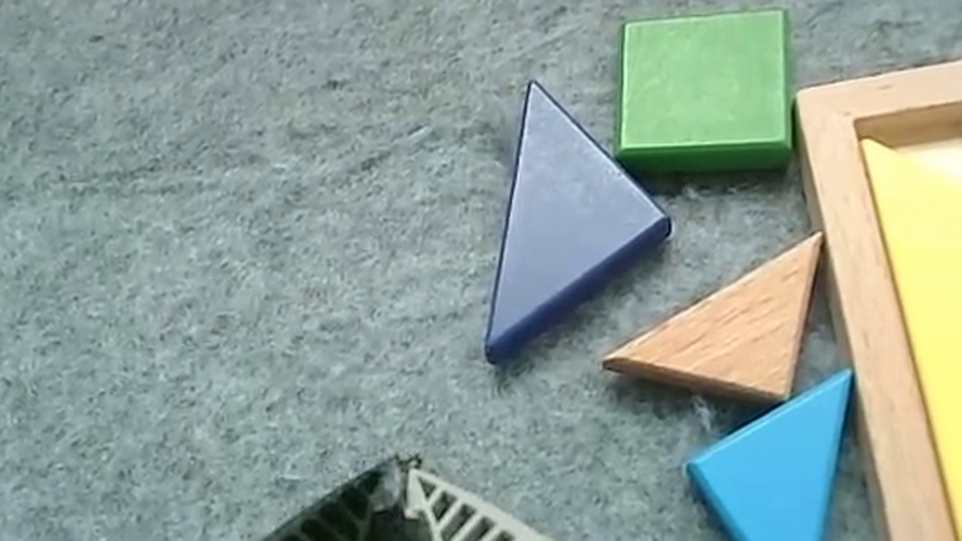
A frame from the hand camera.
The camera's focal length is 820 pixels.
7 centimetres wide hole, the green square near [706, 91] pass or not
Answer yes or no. Yes
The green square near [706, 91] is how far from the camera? Approximately 16.9 centimetres
